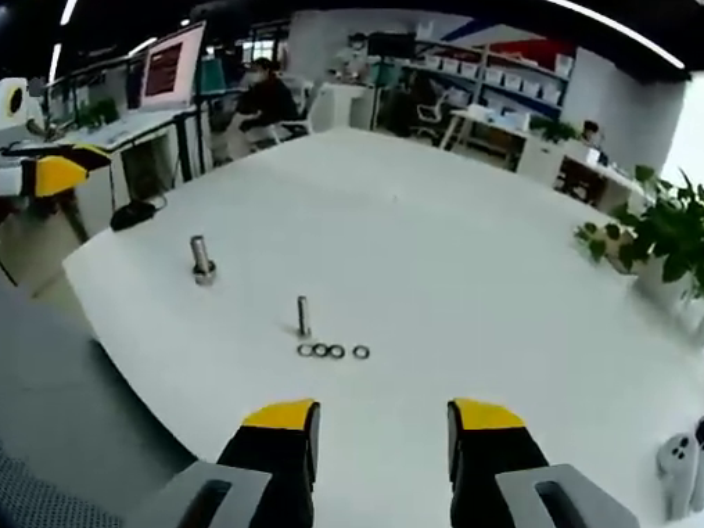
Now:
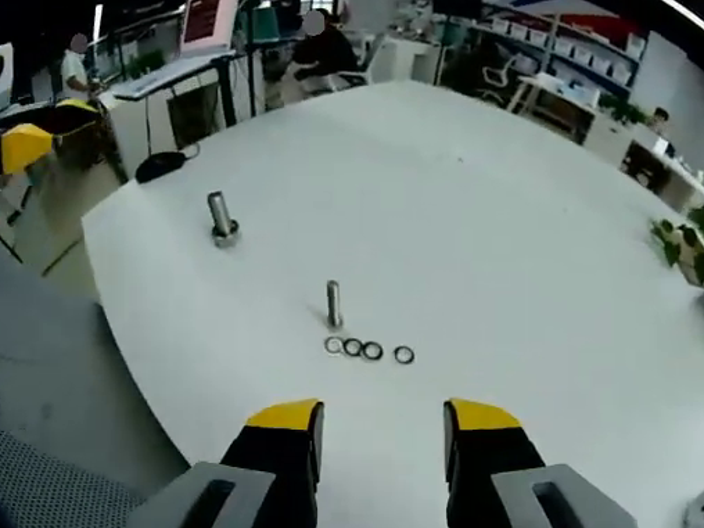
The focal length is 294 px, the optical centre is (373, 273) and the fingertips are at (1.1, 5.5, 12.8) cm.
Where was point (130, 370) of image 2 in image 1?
[129, 383]
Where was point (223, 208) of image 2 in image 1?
[203, 250]
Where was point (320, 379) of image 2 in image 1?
[297, 377]
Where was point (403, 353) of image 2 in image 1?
[360, 350]
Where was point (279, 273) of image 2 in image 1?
[254, 300]
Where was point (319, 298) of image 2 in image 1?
[290, 315]
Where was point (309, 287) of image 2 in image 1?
[280, 309]
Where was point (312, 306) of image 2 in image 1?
[284, 324]
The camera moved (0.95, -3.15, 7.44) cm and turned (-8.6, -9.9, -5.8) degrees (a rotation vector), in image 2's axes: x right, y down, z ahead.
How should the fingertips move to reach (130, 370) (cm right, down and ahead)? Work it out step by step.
Same point in image 1: (129, 383)
Lens distortion: large, but it has little effect on this depth
With the camera's turn undone = (129, 383) rotated by (8.6, 9.9, 5.8) degrees = (205, 307)
Disparity in x = 205 - 130 = 75 px
Pixels from centre = 205 - 373 = -168 px
Depth = (focal length · move right - pixels from centre · move ahead) / disparity = (294 · 0.95 - (-168) · 7.44) / 75 = (279.3 - (-1249.92)) / 75 = 1529.22 / 75 = 20.4 cm
Right of the camera ≈ -24.1 cm
Down from the camera ≈ 9.7 cm
From the fingertips = (right, down, depth) - fingertips = (-24.1, 9.7, 20.4) - (1.1, 5.5, 12.8) = (-25.2, 4.2, 7.6) cm
If I closed now, would that point be between the fingertips? no
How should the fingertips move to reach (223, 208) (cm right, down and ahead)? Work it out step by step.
Same point in image 1: (203, 250)
Lens distortion: too large to triangulate
Estimated depth ≈ 28.8 cm
Right of the camera ≈ -16.5 cm
Down from the camera ≈ -7.2 cm
From the fingertips = (right, down, depth) - fingertips = (-16.5, -7.2, 28.8) - (1.1, 5.5, 12.8) = (-17.6, -12.7, 16.0) cm
If I closed now, would that point be between the fingertips? no
